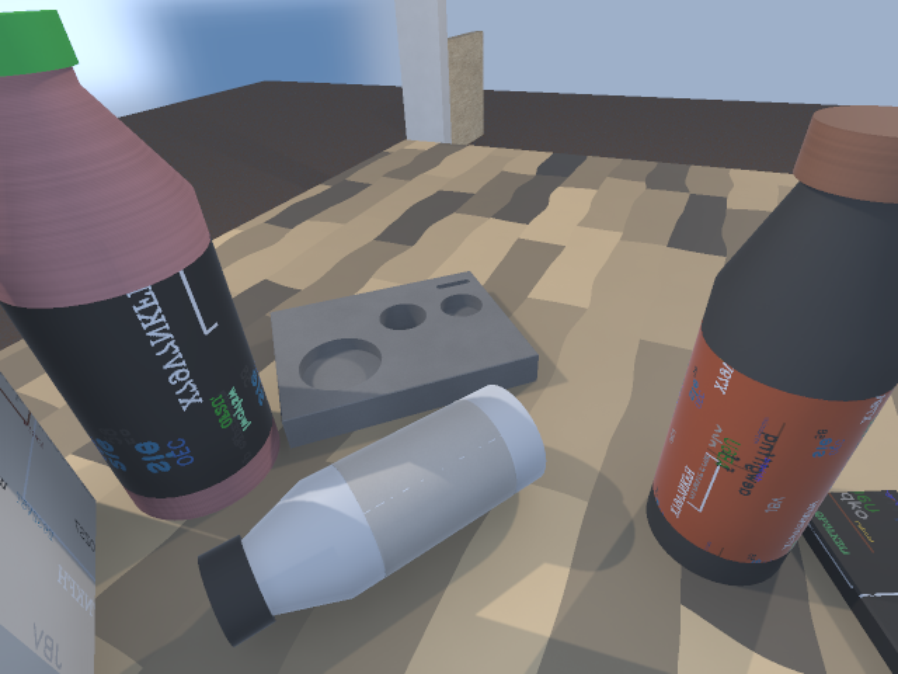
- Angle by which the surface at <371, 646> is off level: 0°
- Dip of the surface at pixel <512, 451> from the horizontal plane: 53°
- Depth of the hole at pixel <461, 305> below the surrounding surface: 9 millimeters
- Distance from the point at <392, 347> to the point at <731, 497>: 170 millimeters
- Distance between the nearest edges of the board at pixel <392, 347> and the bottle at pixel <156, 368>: 4 millimeters
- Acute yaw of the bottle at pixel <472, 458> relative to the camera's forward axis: 58°
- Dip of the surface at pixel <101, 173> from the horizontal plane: 60°
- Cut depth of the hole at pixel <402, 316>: 17 millimeters
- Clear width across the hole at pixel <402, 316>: 28 millimeters
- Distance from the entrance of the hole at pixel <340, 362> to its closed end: 8 millimeters
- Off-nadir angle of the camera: 54°
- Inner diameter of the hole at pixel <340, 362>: 43 millimeters
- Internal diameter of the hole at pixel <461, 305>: 26 millimeters
